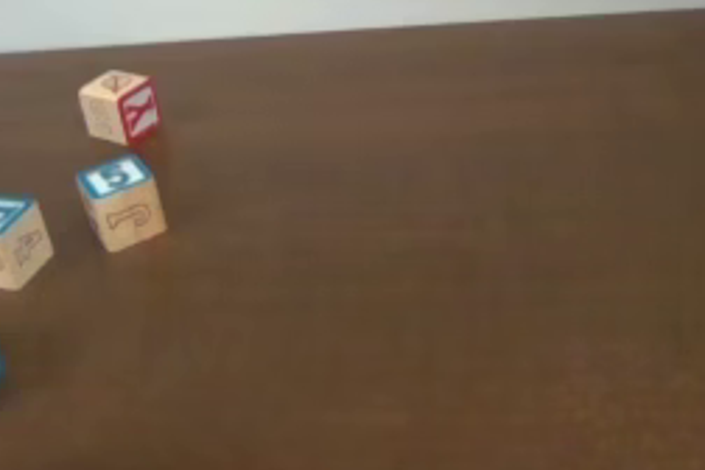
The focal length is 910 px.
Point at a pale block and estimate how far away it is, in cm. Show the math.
Pixel: (121, 202)
Edge pixels: (106, 162), (138, 240)
Span in pixels = sqrt((138 - 106)**2 + (240 - 162)**2) = 84 px
Physical span ~ 4.1 cm
Distance from the camera = focal length * physical span / span in pixels = 910 * 4.1 / 84 = 44.4 cm
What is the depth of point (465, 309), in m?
0.373
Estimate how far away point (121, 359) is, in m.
0.367
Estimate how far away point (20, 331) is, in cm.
38.9
